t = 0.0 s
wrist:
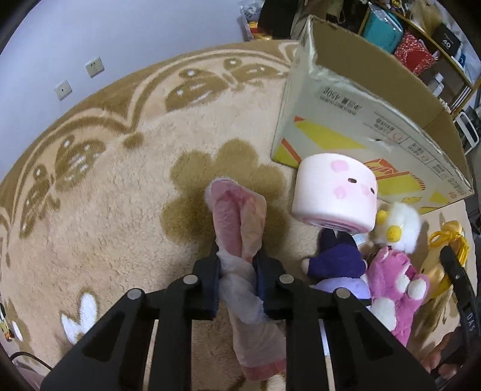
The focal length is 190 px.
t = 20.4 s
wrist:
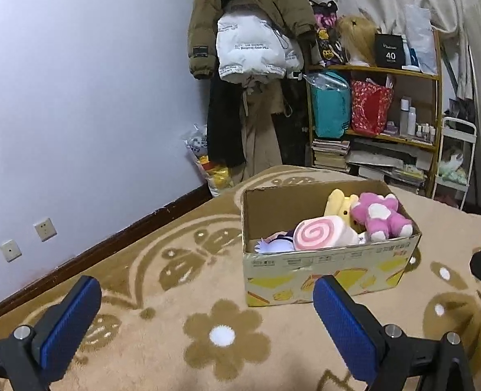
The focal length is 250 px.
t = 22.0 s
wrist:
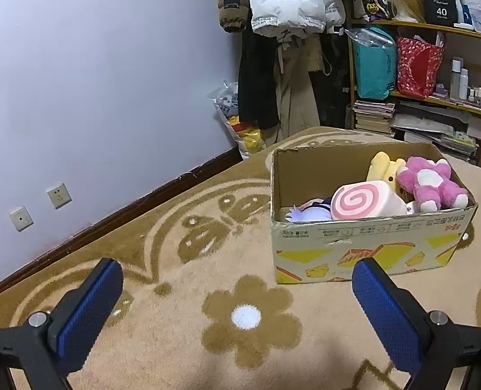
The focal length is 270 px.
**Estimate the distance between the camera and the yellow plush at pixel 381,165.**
Around 33.4 cm.

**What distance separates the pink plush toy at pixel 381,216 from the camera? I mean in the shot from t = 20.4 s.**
Around 30.5 cm.

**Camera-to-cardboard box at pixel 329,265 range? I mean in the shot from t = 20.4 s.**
Around 28.8 cm.

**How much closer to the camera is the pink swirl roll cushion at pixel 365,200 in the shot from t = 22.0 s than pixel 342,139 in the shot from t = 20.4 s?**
95.6 cm.

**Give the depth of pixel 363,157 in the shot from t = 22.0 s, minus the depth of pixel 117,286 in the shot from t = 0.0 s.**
23.6 cm.

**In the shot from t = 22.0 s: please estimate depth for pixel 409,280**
Around 29.0 cm.

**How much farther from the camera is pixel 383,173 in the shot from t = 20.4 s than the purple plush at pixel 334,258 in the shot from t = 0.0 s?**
102.7 cm.

